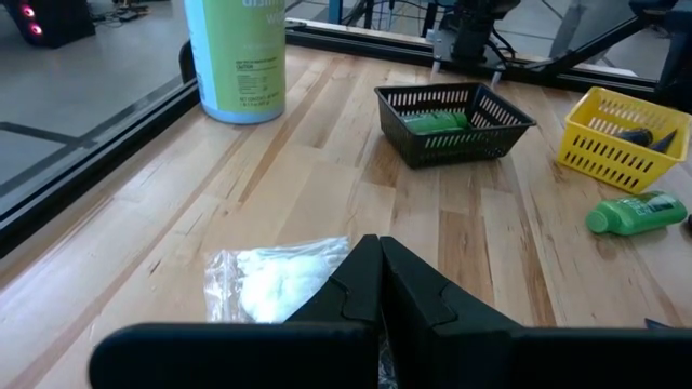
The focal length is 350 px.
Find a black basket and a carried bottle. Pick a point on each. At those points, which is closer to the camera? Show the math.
Black basket: pixel (407, 97), depth: about 43.6 cm
Carried bottle: pixel (630, 215), depth: about 31.8 cm
Compare the depths: 31.8 < 43.6
Closer: carried bottle
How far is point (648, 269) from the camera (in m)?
0.304
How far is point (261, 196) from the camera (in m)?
0.335
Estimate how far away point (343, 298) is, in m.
0.067
